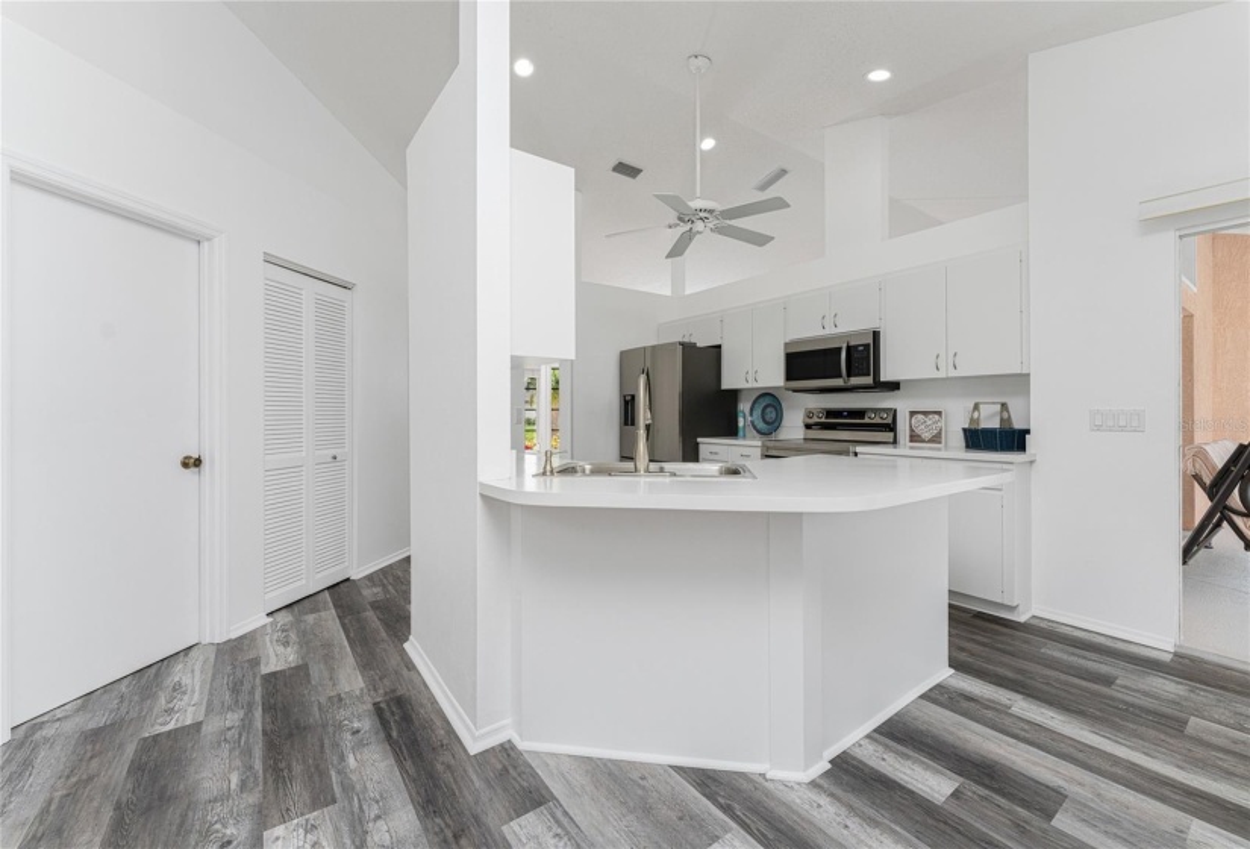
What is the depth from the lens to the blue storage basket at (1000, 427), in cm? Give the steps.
Opposite edges: (962, 429), (1029, 429)
Physical size across the line of sight ~ 38.7 cm
Size in pixels = 1029 - 962 = 67 px
Focal length ~ 560 px
Depth = focal length * physical size / size in pixels = 560 * 38.7 / 67 = 323.5 cm
